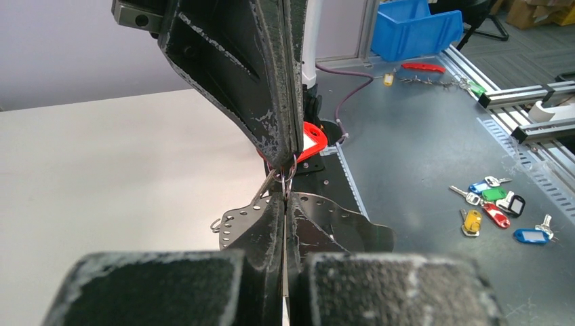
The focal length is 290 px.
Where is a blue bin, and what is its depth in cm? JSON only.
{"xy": [413, 33], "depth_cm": 77.7}
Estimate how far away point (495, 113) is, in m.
0.677
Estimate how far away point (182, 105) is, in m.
0.727
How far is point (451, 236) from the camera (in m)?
0.477
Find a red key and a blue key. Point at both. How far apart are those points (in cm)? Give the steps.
Red key: pixel (498, 216), depth ≈ 49.4 cm
Blue key: pixel (527, 236), depth ≈ 46.9 cm
Gap across the image ≈ 4.0 cm
Depth gap = 49.4 − 46.9 = 2.5 cm
Straight-line distance = √(gap across the image² + depth gap²) = √(4.0² + 2.5²) = 4.7 cm
